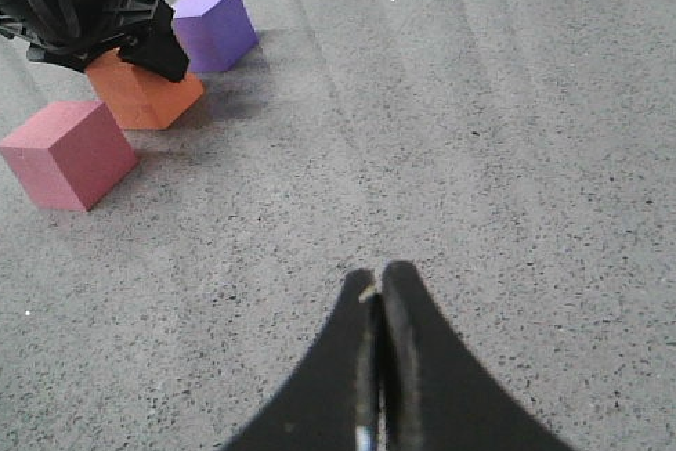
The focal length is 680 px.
Input: Please check if the pink cube at [69, 154]'s width goes beyond 200 millimeters. Reply YES or NO.
Output: NO
Input: Depth of the pink cube at [69, 154] from the viewer, in mm? Roughly is fine. Tell me briefly.
Output: Maybe 479 millimeters.
